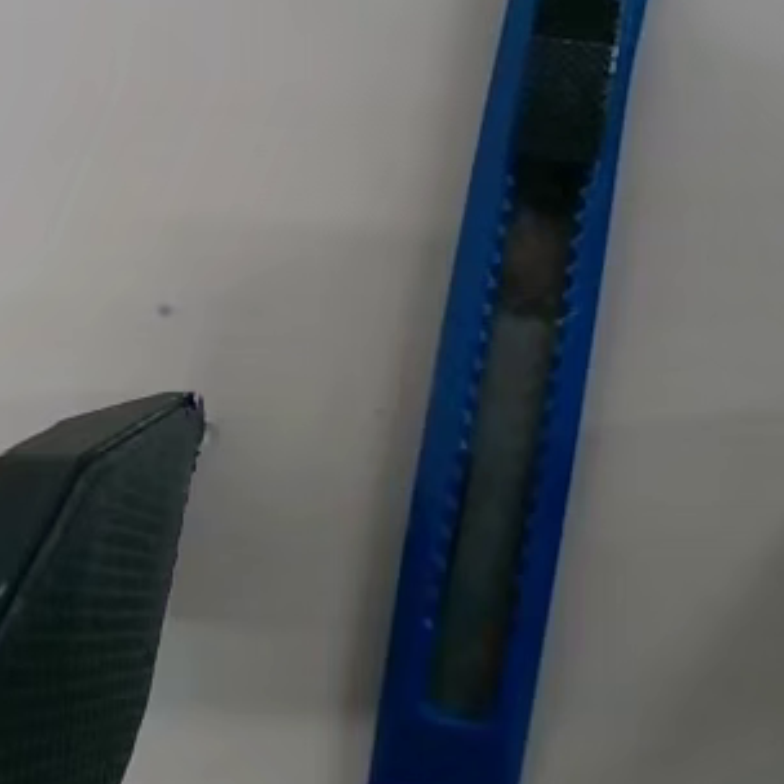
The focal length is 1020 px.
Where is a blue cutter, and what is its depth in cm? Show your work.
Location: (514, 344)
Edges: (449, 300), (592, 324)
Size in pixels = √((592 - 449)² + (324 - 300)²) = 145 px
Actual size ≈ 1.4 cm
Distance from the camera = focal length · actual size / size in pixels = 1020 · 1.4 / 145 = 9.8 cm
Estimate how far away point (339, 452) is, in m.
0.10
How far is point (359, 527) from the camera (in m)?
0.10
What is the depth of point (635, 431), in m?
0.10
